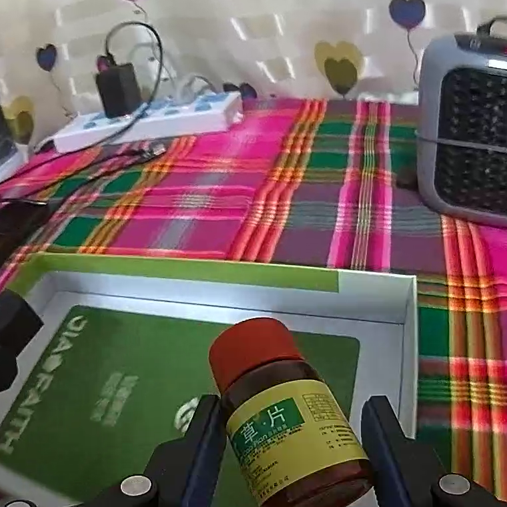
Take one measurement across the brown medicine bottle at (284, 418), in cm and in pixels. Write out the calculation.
Real span ≈ 2.8 cm
Edge pixels: (230, 442), (333, 397)
Apparent span = sqrt((333 - 230)^2 + (442 - 397)^2) = 112 px
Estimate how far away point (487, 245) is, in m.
0.25
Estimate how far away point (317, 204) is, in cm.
29.8
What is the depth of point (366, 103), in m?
0.45
